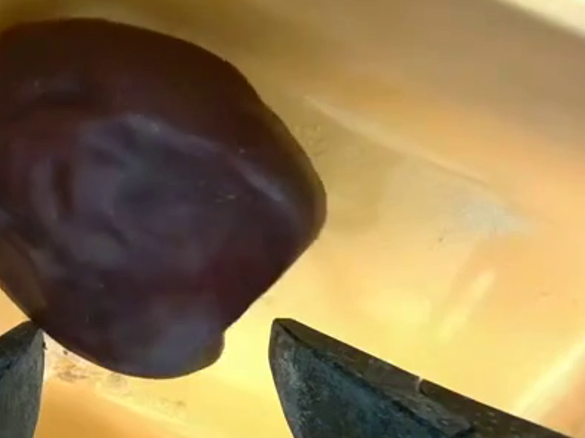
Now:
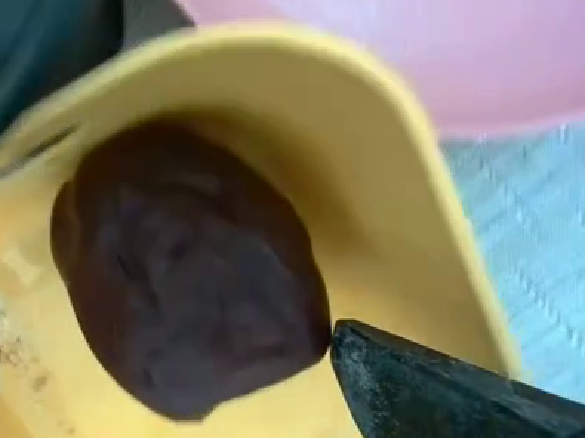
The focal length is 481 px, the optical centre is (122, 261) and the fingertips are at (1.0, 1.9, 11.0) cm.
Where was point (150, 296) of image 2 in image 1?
[58, 253]
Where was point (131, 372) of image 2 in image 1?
[94, 349]
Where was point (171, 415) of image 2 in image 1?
[170, 375]
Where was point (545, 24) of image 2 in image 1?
out of view
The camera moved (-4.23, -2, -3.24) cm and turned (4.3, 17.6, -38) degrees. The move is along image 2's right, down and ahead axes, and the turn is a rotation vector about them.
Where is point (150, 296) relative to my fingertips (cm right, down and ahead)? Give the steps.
Same point in image 1: (58, 253)
Lens distortion: small
Without the rotation = (58, 253) rotated by (-4.3, -17.6, 38) degrees = (-83, 196)
Shift in x = -83 - 150 = -233 px
Pixels from centre = -83 - 122 = -205 px
Depth = (focal length * move right - pixels from centre * move ahead) / shift = (481 * (-4.23) - (-205) * (-3.24)) / (-233) = (-2034.63 - 664.2) / (-233) = -2698.83 / (-233) = 11.6 cm
Right of the camera = (x - centre x) * depth / focal length = (150 - 122) * 11.6 / 481 = 0.7 cm
Down from the camera = (y - centre y) * depth / focal length = (296 - 261) * 11.6 / 481 = 0.8 cm
From the fingertips = (right, down, depth) - fingertips = (0.7, 0.8, 11.6) - (1.0, 1.9, 11.0) = (-0.3, -1.1, 0.6) cm
Between the fingers? maybe
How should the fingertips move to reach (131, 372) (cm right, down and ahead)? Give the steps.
Same point in image 1: (94, 349)
Lens distortion: small
Without the rotation = (94, 349) rotated by (-4.3, -17.6, 38) degrees = (-120, 303)
Shift in x = -120 - 131 = -251 px
Pixels from centre = -120 - 122 = -242 px
Depth = (focal length * move right - pixels from centre * move ahead) / shift = (481 * (-4.23) - (-242) * (-3.24)) / (-251) = (-2034.63 - 784.08) / (-251) = -2818.71 / (-251) = 11.2 cm
Right of the camera = (x - centre x) * depth / focal length = (131 - 122) * 11.2 / 481 = 0.2 cm
Down from the camera = (y - centre y) * depth / focal length = (372 - 261) * 11.2 / 481 = 2.6 cm
From the fingertips = (right, down, depth) - fingertips = (0.2, 2.6, 11.2) - (1.0, 1.9, 11.0) = (-0.8, 0.7, 0.2) cm
Between the fingers? yes
